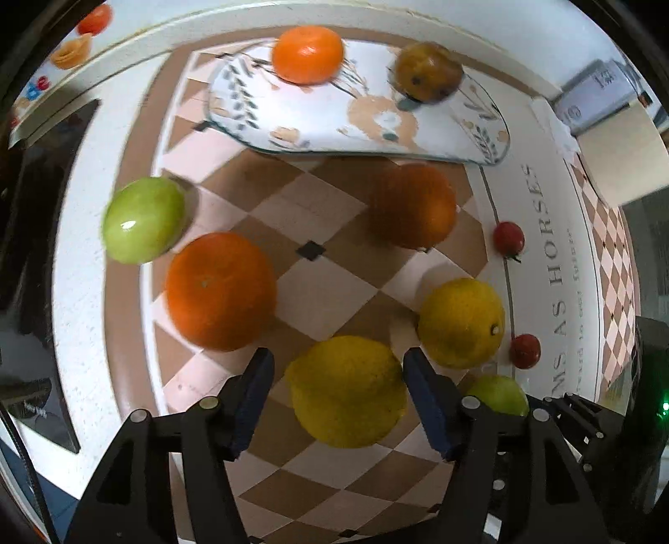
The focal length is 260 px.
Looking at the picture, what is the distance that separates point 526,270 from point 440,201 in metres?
0.14

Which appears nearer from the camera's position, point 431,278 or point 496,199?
point 431,278

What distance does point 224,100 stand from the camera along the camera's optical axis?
145 mm

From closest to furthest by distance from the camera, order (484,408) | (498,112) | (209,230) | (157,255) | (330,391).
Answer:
(484,408)
(330,391)
(157,255)
(209,230)
(498,112)

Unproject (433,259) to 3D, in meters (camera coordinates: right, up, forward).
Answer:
(0.069, 0.018, 0.173)

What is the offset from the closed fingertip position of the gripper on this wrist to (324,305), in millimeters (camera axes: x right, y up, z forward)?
(-7, 22, 27)

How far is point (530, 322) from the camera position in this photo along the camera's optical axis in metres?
0.18

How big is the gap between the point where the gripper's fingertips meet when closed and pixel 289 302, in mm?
44

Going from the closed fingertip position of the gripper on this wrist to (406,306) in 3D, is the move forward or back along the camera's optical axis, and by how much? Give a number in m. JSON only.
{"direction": "forward", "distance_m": 0.035}

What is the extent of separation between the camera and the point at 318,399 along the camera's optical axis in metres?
0.11

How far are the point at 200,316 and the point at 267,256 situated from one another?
64mm

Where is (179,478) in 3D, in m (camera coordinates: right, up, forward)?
(-0.120, -0.147, 0.125)

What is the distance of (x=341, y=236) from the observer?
16.4 cm

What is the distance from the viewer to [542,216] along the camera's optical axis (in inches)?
7.95

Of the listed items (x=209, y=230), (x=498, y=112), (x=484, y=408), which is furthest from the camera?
(x=498, y=112)

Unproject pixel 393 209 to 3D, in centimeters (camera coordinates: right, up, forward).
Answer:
(3.0, 3.9, 12.7)

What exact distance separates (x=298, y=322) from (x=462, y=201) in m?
0.16

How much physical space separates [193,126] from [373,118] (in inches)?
5.84

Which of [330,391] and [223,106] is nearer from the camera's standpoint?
[330,391]

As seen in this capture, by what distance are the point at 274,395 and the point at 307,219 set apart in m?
0.11

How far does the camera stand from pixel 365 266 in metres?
0.16

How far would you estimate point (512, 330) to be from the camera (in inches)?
7.02

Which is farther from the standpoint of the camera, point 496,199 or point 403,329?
point 496,199

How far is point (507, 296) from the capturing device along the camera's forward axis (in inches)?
7.11

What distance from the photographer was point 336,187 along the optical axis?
0.17 metres

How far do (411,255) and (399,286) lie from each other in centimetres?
2.4

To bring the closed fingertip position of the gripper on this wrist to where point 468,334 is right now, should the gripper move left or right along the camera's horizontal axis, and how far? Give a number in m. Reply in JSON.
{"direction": "right", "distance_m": 0.067}
